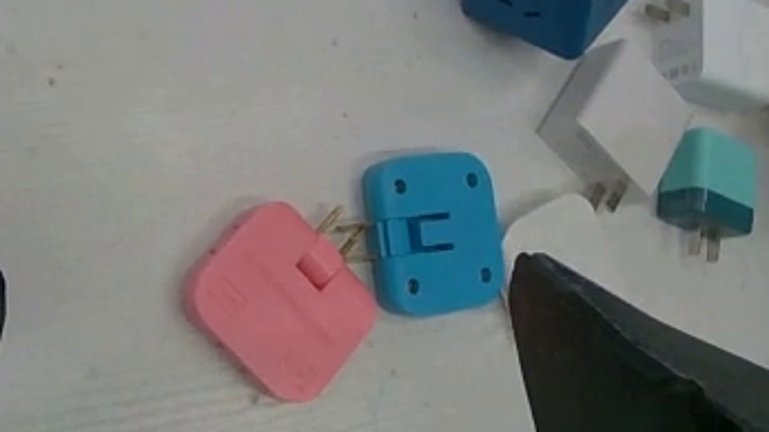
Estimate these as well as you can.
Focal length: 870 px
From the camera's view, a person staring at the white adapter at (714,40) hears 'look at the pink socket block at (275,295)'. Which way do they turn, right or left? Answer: Left
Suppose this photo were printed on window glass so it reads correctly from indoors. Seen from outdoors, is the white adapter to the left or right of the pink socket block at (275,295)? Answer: Left
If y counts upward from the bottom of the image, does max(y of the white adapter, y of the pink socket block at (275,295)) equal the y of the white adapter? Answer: Yes
